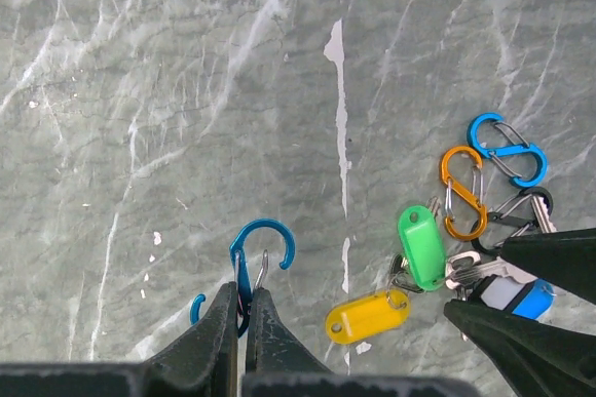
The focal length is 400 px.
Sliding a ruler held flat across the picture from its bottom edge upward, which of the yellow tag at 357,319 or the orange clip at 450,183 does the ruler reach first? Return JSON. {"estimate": "the yellow tag"}
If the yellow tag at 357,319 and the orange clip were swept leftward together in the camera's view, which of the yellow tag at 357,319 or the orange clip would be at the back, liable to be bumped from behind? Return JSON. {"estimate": "the orange clip"}
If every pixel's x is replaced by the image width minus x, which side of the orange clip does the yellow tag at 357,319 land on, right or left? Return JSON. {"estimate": "right"}
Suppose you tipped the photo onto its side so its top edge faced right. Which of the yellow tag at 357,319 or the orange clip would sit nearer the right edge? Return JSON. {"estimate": "the orange clip"}
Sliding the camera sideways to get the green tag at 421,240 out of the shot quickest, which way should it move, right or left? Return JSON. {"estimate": "left"}
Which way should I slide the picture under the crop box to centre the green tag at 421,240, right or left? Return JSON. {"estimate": "left"}
